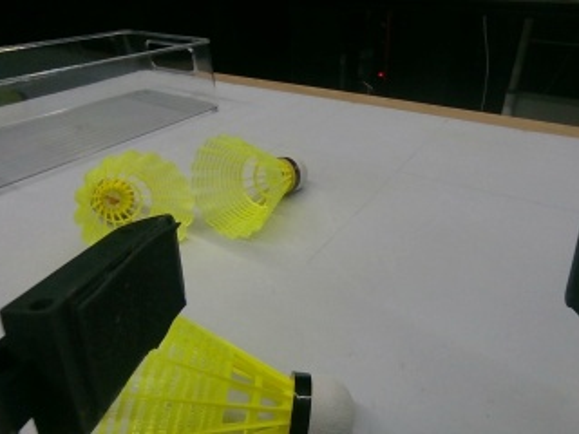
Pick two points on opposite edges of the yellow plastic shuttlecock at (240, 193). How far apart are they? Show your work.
Actual size ≈ 5.8 cm
Edge pixels: (225, 233), (257, 149)
Size in the image = √((257 - 225)² + (233 - 149)²) = 90 px
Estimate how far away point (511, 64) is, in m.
1.51
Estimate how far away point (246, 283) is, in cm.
21.9
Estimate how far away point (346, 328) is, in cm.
19.3
